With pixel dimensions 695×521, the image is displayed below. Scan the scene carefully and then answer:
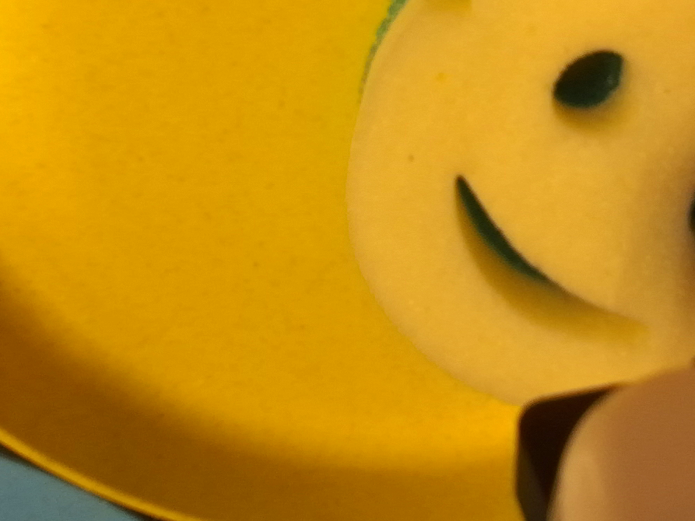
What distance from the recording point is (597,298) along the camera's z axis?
6.14 inches

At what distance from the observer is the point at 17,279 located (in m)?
0.20

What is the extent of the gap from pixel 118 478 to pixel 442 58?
12.3cm

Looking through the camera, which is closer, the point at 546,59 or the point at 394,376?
the point at 546,59

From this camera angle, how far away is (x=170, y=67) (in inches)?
6.84

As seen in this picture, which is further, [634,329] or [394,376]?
[394,376]

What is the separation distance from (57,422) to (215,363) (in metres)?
0.04

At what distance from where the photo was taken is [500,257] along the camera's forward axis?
163 mm

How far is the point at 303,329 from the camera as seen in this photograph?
0.20 m

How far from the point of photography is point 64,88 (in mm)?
176

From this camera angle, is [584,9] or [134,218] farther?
[134,218]

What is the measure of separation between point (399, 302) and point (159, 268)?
0.207ft

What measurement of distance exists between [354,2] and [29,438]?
4.61 inches

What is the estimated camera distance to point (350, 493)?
0.22 m

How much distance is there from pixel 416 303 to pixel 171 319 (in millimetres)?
68

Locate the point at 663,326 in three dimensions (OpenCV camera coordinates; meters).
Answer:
(0.062, 0.013, 0.157)

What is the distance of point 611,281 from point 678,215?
18mm

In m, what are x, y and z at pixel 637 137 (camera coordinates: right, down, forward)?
(0.052, -0.022, 0.143)

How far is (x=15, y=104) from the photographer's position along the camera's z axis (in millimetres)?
177

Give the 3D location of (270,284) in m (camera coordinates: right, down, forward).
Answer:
(-0.017, 0.005, 0.199)

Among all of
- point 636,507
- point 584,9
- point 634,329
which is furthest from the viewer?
point 634,329

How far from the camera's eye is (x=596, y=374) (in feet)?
0.54

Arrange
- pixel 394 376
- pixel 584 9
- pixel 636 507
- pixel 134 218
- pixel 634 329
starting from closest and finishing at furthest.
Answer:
pixel 636 507 < pixel 584 9 < pixel 634 329 < pixel 134 218 < pixel 394 376
